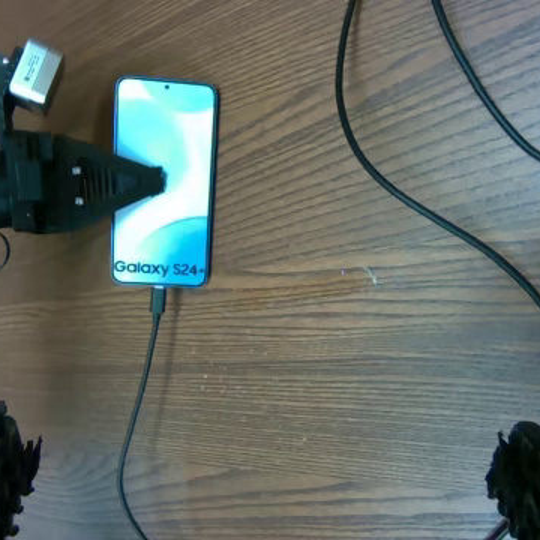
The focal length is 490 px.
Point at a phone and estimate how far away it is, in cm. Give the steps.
Location: (167, 110)
Edges: (158, 286), (168, 80)
Span in pixels = sqrt((168 - 158)^2 + (286 - 80)^2) = 206 px
True span: about 16.2 cm
Distance from the camera = focal length * true span / span in pixels = 490 * 16.2 / 206 = 38.5 cm
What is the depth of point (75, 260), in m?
0.480
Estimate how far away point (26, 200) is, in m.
0.309
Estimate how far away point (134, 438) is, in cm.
46.1
